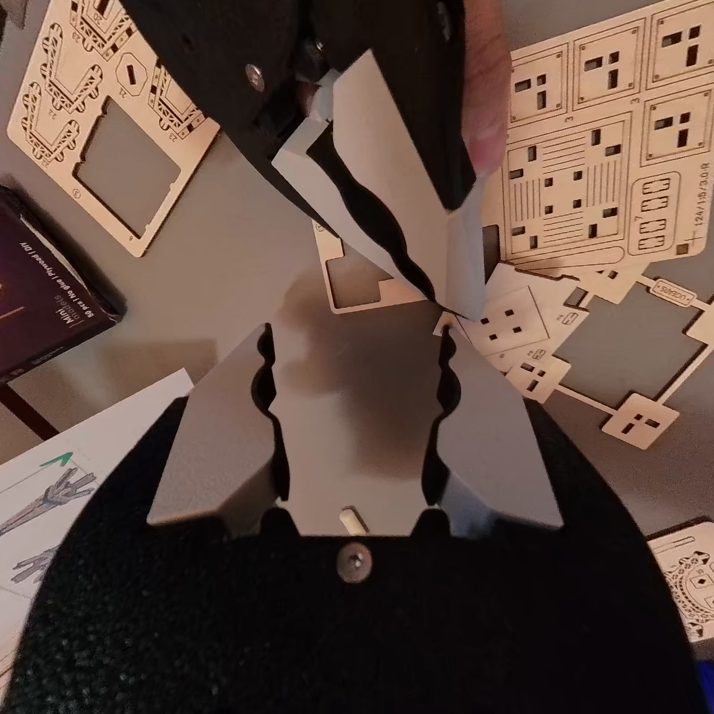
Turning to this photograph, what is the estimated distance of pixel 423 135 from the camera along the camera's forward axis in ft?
0.23

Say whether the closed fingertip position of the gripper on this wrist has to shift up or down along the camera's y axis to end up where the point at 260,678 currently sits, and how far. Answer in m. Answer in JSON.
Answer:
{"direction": "down", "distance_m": 0.056}

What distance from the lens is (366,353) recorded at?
6.77 inches

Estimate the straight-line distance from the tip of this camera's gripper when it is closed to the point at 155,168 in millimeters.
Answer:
135

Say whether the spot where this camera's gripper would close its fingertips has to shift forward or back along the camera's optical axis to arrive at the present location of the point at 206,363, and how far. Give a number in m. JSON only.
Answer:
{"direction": "forward", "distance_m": 0.038}

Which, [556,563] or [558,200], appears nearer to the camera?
[556,563]

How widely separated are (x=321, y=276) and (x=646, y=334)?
6.42 inches

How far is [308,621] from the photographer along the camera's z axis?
4.3 cm

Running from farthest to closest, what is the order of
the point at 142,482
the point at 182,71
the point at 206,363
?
the point at 206,363 → the point at 182,71 → the point at 142,482

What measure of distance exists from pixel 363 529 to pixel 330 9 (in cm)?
24.1

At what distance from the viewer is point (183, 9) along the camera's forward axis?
7.4 cm

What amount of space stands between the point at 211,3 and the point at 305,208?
0.06 m

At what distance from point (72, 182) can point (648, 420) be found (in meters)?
0.34

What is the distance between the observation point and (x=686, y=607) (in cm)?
18.8

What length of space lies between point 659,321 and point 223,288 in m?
0.22

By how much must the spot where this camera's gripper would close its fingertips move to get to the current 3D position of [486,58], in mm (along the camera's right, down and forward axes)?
(34, -63, -75)

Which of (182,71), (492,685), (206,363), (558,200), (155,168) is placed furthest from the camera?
(206,363)

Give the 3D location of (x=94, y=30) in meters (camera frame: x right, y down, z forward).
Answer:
(-0.122, -0.152, 0.139)

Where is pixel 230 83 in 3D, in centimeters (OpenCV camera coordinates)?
(-3.6, -7.9, 8.6)

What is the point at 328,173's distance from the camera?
101 millimetres

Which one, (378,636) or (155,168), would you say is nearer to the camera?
(378,636)

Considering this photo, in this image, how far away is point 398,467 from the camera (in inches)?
7.61

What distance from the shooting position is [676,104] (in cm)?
11.5

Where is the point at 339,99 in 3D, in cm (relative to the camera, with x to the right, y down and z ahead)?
(-0.4, -6.4, 7.5)

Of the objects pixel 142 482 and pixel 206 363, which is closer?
pixel 142 482

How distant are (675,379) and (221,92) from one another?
0.23 m

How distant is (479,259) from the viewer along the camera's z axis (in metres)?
0.11
